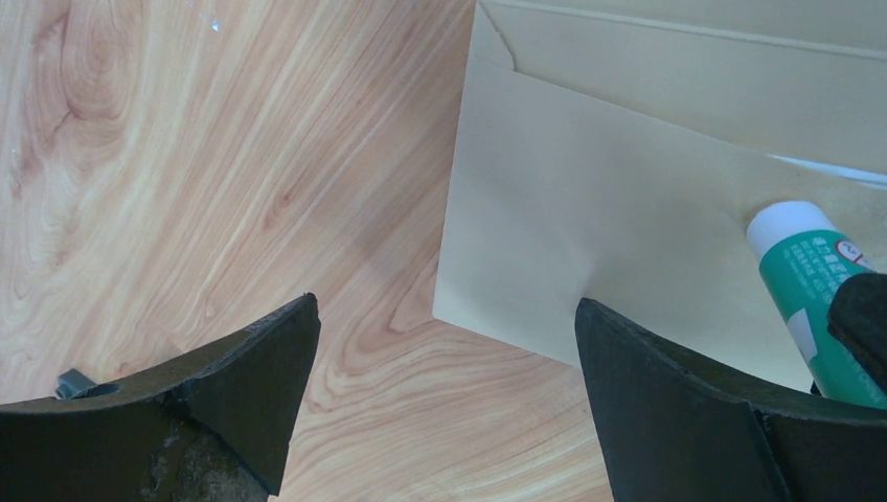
how much left or right till im lined up with the envelope
(in inches) right: 2.2
With respect to the gripper, is the green-and-white glue stick located on the left or on the right? right
The small white cap closer than 9 in to the fingertips? yep
Estimate depth: the green-and-white glue stick. (in inches) Just the number. 3.9
